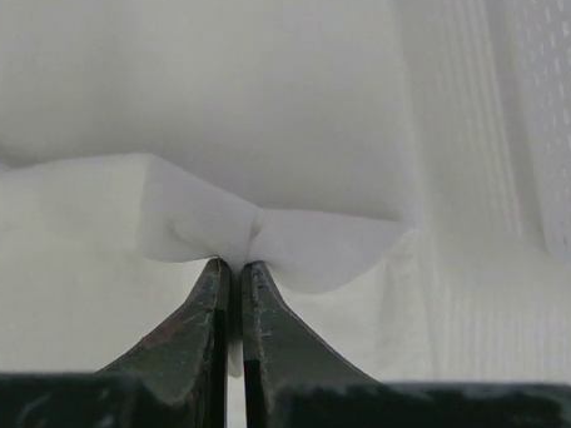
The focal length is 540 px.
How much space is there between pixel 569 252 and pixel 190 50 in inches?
8.21

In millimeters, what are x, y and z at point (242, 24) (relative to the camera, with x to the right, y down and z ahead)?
(-22, -96, 270)

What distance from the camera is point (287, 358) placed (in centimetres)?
8.2

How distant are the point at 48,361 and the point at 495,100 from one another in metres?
0.260

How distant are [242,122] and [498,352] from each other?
6.90 inches

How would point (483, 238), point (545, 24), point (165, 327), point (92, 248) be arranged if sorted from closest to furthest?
point (165, 327), point (545, 24), point (92, 248), point (483, 238)

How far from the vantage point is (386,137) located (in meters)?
0.278

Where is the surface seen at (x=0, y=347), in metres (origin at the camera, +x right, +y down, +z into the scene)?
(-0.136, 0.063, 0.251)

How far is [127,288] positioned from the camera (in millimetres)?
259

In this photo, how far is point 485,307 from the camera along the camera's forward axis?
28.4cm

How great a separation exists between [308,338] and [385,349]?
19.5cm

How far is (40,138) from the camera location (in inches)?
10.03

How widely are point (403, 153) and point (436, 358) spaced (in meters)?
0.105

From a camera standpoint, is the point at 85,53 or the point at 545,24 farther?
the point at 85,53

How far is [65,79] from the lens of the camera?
0.257 metres

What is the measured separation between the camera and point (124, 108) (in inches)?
10.26

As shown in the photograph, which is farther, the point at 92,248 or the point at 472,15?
the point at 472,15

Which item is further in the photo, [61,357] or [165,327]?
[61,357]

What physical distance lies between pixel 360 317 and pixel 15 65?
0.689ft

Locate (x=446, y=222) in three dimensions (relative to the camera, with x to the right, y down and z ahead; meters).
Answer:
(0.082, 0.004, 0.282)

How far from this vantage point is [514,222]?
0.287 metres

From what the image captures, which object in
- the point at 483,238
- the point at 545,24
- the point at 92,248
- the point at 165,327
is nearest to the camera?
the point at 165,327

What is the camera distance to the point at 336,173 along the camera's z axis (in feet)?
0.900
